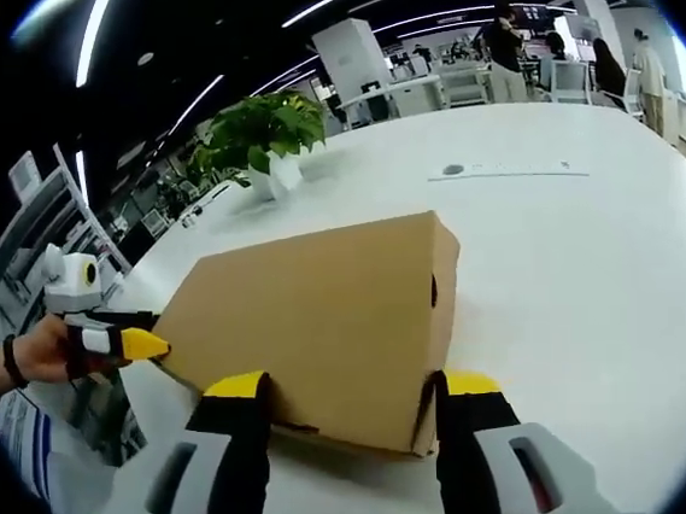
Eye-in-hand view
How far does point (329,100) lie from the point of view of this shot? 483.1 cm
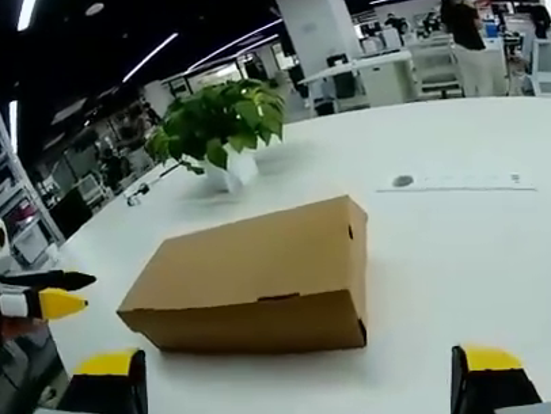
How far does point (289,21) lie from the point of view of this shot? 464.1 cm
